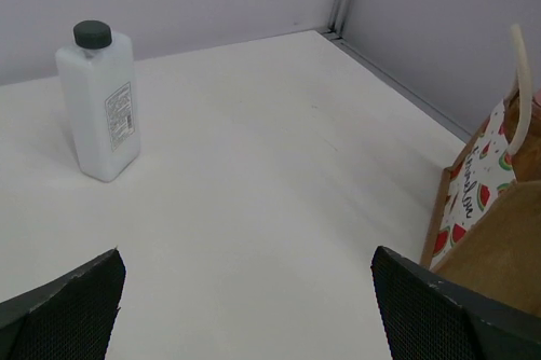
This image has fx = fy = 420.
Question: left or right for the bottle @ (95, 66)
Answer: left

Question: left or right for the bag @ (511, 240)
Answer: right

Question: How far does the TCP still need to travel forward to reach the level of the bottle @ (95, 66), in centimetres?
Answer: 29.4

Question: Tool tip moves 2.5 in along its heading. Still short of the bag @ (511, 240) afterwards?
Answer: yep

